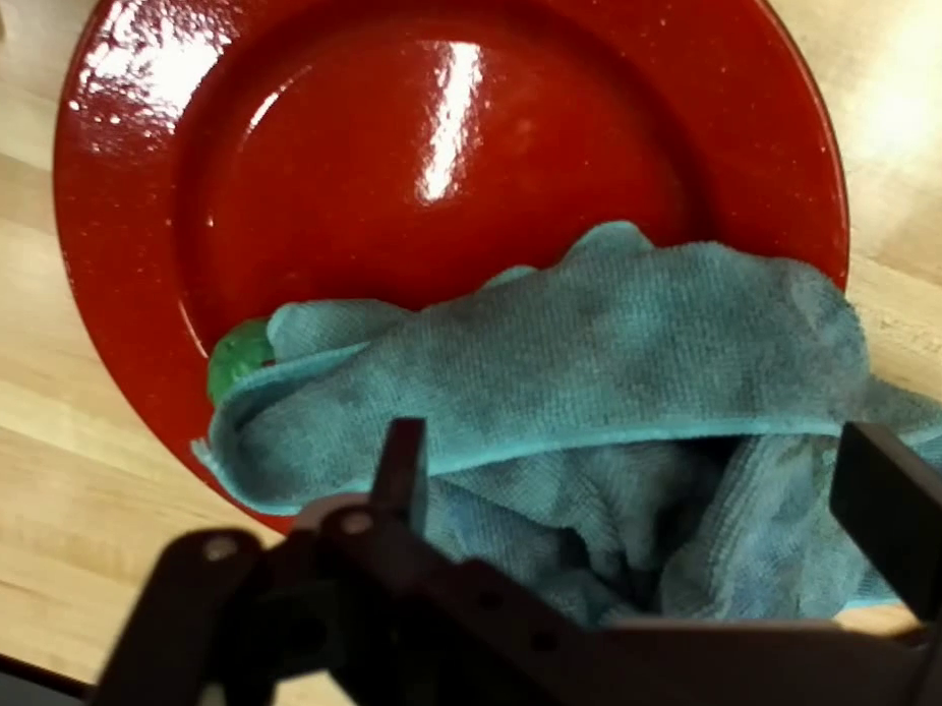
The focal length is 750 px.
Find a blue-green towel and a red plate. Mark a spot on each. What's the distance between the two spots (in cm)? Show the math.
Blue-green towel: pixel (556, 357), depth: about 20.8 cm
Red plate: pixel (445, 113), depth: about 23.7 cm
Difference across the image: about 8.5 cm
Depth difference = 23.7 - 20.8 = 2.9 cm
Distance = sqrt(difference across the image^2 + depth difference^2) = sqrt(8.5^2 + 2.9^2) = 9.0 cm
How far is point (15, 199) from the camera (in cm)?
27.9
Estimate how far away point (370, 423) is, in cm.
22.4
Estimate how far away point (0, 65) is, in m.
0.254
